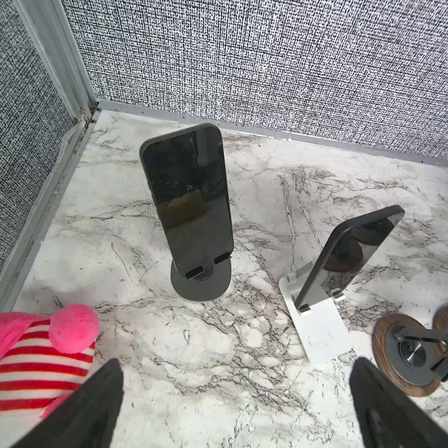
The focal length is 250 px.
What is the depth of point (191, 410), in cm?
27.8
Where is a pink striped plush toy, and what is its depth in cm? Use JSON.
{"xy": [42, 347], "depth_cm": 22.6}
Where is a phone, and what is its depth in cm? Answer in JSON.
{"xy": [181, 157], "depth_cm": 20.9}
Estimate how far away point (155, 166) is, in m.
0.202
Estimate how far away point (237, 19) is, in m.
0.375
